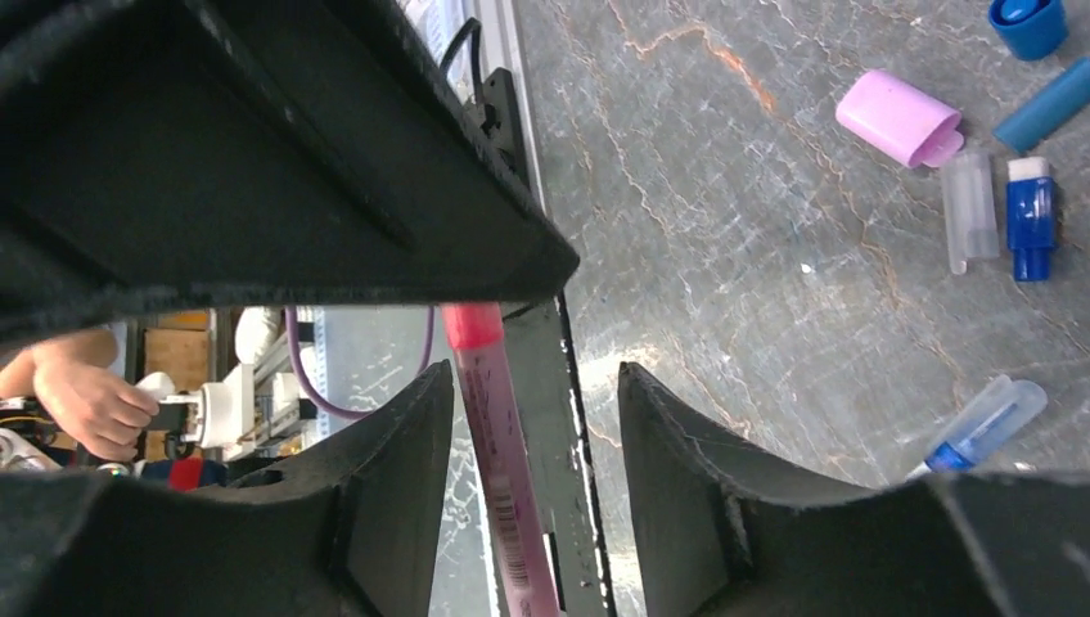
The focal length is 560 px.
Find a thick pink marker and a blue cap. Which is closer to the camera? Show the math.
Thick pink marker: at (471, 320), depth ≈ 11.4 cm
Blue cap: at (1035, 28), depth ≈ 18.0 cm
Comparison: 11.4 < 18.0
Closer to the camera: thick pink marker
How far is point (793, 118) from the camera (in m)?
0.260
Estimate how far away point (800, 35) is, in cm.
26.0
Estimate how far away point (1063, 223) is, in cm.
18.5
